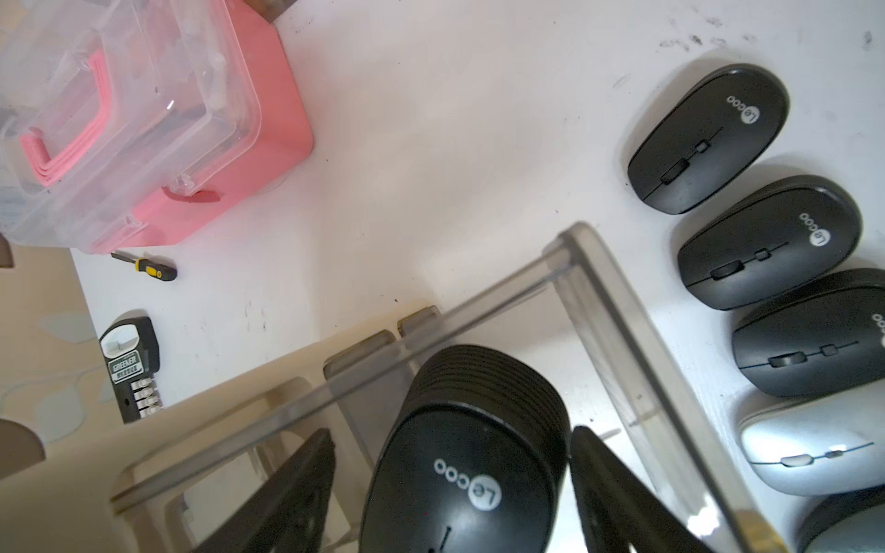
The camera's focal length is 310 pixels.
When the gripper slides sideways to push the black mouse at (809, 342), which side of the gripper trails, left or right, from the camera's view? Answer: left
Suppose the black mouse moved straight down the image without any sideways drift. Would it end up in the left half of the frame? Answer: no
